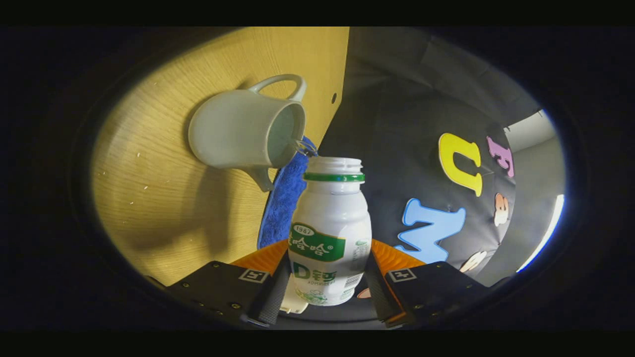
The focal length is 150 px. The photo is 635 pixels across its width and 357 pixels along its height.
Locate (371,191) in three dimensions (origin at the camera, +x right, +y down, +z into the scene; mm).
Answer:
(184, 3, 490)

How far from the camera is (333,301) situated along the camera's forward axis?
9.9cm

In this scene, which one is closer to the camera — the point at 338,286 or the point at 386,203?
the point at 338,286

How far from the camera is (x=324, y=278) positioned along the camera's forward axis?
90 mm

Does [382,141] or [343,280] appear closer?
[343,280]

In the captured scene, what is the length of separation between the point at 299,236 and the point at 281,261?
0.105ft

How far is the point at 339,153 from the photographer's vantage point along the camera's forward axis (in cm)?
52.3

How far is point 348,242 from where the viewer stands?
0.283 feet

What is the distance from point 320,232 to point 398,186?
495 millimetres

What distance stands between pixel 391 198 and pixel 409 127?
0.372 metres

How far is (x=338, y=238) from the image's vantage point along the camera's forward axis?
0.277ft

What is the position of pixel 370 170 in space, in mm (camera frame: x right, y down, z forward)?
(186, -80, 502)

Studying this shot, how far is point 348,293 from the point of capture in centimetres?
10.5

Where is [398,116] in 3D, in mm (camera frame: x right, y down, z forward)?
(358, -371, 506)

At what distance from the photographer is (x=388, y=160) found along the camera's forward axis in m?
0.503

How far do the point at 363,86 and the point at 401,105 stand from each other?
7.84 inches

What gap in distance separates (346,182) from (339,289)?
0.100m

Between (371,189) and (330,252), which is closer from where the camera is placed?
(330,252)

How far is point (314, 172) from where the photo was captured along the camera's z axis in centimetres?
9.2

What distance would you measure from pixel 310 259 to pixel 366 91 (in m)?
0.721

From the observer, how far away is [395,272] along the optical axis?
0.224ft
